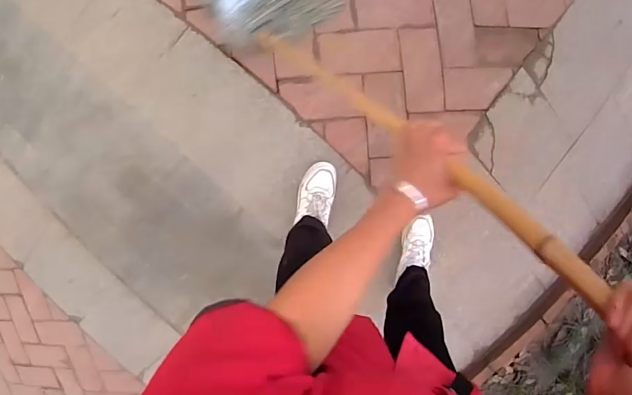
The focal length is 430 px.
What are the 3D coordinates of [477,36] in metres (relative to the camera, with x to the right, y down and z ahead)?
(0.491, -0.436, 1.113)

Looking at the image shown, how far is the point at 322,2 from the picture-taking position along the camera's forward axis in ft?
3.43

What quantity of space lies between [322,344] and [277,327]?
8.9 cm

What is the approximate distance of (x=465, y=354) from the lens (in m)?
1.35

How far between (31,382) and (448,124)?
183.2 centimetres

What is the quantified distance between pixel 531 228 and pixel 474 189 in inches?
2.99

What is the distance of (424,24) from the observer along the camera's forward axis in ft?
3.58

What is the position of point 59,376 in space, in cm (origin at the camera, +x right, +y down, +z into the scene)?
(-95.7, 73.9, 136.5)

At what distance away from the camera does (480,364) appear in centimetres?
136.8

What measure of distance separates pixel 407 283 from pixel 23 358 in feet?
4.84

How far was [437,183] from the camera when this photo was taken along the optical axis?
0.47 meters

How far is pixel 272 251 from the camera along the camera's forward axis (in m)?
1.26

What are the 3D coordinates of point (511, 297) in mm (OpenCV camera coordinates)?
(708, 344, 1369)

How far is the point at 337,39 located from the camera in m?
1.10

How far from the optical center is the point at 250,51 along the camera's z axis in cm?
108.0

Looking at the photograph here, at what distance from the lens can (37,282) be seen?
50.17 inches
